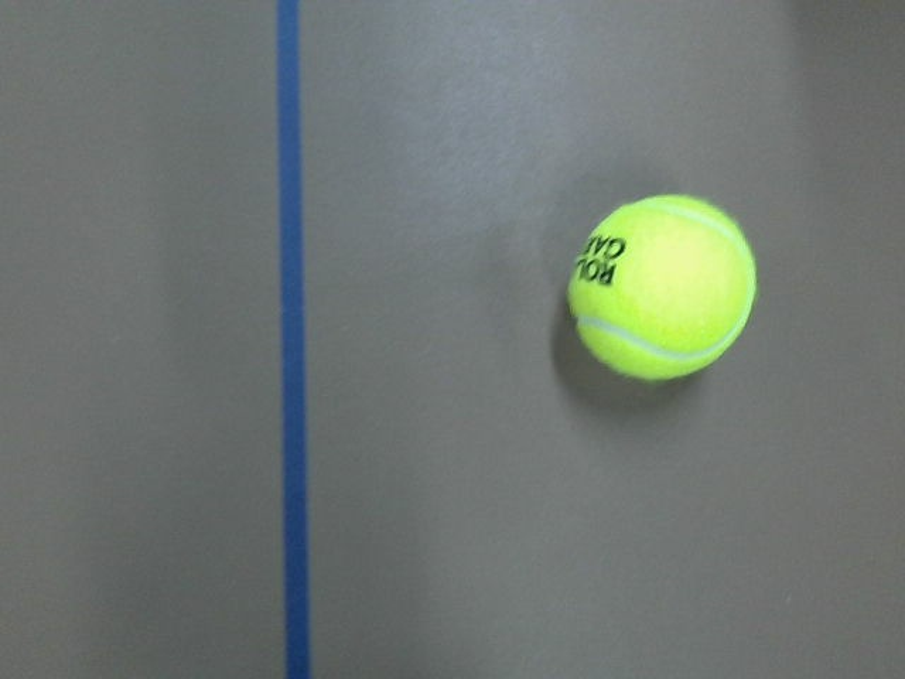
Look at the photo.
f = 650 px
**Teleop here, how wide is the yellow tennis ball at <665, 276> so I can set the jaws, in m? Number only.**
0.070

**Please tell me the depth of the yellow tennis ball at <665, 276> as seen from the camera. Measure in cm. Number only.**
23.6

